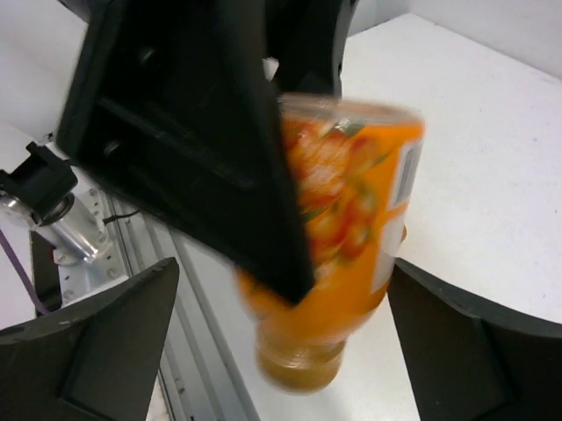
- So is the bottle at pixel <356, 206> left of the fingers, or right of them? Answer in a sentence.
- That's right.
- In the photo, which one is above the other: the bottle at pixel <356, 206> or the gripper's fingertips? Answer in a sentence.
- In the photo, the bottle at pixel <356, 206> is above the gripper's fingertips.
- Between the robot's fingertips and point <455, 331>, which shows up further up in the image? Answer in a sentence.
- The robot's fingertips are further up in the image.
